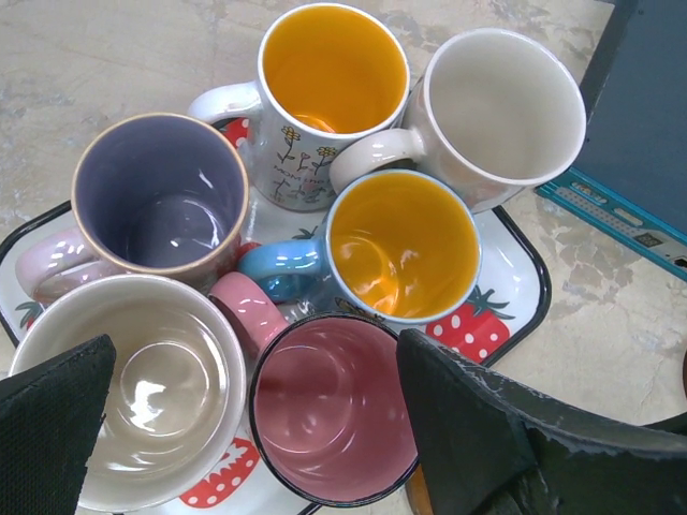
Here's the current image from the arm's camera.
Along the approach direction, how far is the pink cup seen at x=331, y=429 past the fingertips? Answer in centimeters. 4.3 cm
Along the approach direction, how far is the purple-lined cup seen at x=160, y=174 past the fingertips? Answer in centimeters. 15.3 cm
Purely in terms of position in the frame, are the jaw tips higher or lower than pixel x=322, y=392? Higher
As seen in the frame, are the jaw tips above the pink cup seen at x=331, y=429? Yes
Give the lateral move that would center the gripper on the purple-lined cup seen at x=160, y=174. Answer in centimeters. 6.9 cm left
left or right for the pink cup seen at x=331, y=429 Right
